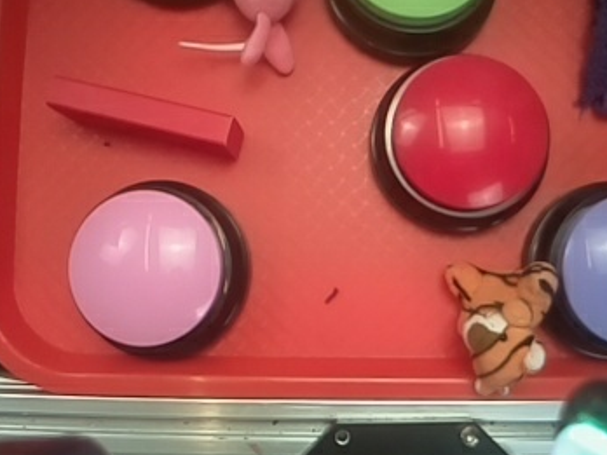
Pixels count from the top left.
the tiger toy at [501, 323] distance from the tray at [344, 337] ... 0.077 m.
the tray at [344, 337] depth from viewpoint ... 0.287 m.
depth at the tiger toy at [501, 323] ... 0.257 m.
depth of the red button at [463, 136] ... 0.265 m.
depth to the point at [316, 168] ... 0.296 m.
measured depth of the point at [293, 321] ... 0.288 m.
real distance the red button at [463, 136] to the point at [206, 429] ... 0.190 m.
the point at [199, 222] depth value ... 0.264 m.
